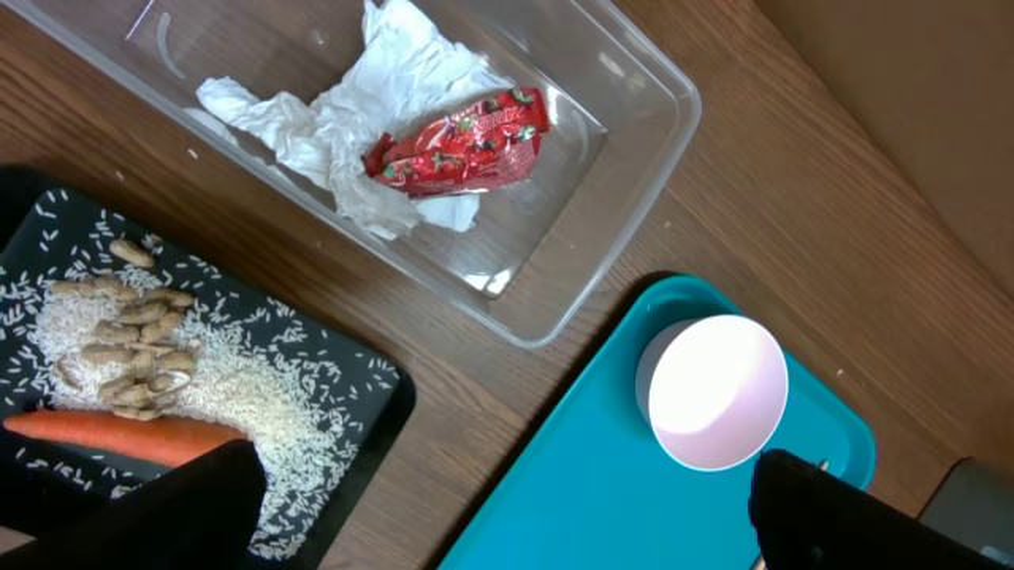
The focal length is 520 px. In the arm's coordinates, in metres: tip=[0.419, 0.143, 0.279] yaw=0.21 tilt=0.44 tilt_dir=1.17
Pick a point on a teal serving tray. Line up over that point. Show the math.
Teal serving tray: pixel (596, 505)
Going straight down, the gripper lands at: (403, 294)
Gap right in the picture ≈ 0.155 m
Gap up in the picture ≈ -0.178 m
Picture right, in the arm's axes = (cos(yaw), sin(yaw)) = (cos(0.21), sin(0.21)) = (0.978, 0.208)
Picture up, in the arm's axes = (-sin(yaw), cos(yaw)) = (-0.208, 0.978)
Move = gap right × picture right + gap up × picture up = 0.155 × (0.978, 0.208) + (-0.178) × (-0.208, 0.978) = (0.189, -0.142) m
New position = tip + move = (0.419, 0.143) + (0.189, -0.142) = (0.608, 0.001) m
Length of the move = √(0.189² + (-0.142)²) = 0.236 m
Lined up already (within 0.02 m)? 0.236 ≥ 0.02, so no
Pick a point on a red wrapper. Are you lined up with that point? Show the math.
Red wrapper: pixel (472, 151)
Going straight down, the gripper lands at: (403, 294)
Gap right in the picture ≈ 0.037 m
Gap up in the picture ≈ 0.094 m
Picture right, in the arm's axes = (cos(yaw), sin(yaw)) = (cos(0.21), sin(0.21)) = (0.978, 0.208)
Picture up, in the arm's axes = (-sin(yaw), cos(yaw)) = (-0.208, 0.978)
Move = gap right × picture right + gap up × picture up = 0.037 × (0.978, 0.208) + 0.094 × (-0.208, 0.978) = (0.017, 0.100) m
New position = tip + move = (0.419, 0.143) + (0.017, 0.100) = (0.436, 0.243) m
Length of the move = √(0.017² + 0.100²) = 0.101 m
Lined up (within 0.02 m)? 0.101 ≥ 0.02, so no
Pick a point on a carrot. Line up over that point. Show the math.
Carrot: pixel (167, 442)
Going straight down, the gripper lands at: (403, 294)
Gap right in the picture ≈ -0.149 m
Gap up in the picture ≈ -0.089 m
Picture right, in the arm's axes = (cos(yaw), sin(yaw)) = (cos(0.21), sin(0.21)) = (0.978, 0.208)
Picture up, in the arm's axes = (-sin(yaw), cos(yaw)) = (-0.208, 0.978)
Move = gap right × picture right + gap up × picture up = -0.149 × (0.978, 0.208) + (-0.089) × (-0.208, 0.978) = (-0.127, -0.118) m
New position = tip + move = (0.419, 0.143) + (-0.127, -0.118) = (0.292, 0.025) m
Length of the move = √((-0.127)² + (-0.118)²) = 0.173 m
Lined up already (within 0.02 m)? 0.173 ≥ 0.02, so no
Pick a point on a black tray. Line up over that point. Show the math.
Black tray: pixel (43, 499)
Going straight down, the gripper lands at: (403, 294)
Gap right in the picture ≈ -0.224 m
Gap up in the picture ≈ -0.126 m
Picture right, in the arm's axes = (cos(yaw), sin(yaw)) = (cos(0.21), sin(0.21)) = (0.978, 0.208)
Picture up, in the arm's axes = (-sin(yaw), cos(yaw)) = (-0.208, 0.978)
Move = gap right × picture right + gap up × picture up = -0.224 × (0.978, 0.208) + (-0.126) × (-0.208, 0.978) = (-0.193, -0.170) m
New position = tip + move = (0.419, 0.143) + (-0.193, -0.170) = (0.226, -0.027) m
Length of the move = √((-0.193)² + (-0.170)²) = 0.257 m
Lined up already (within 0.02 m)? 0.257 ≥ 0.02, so no
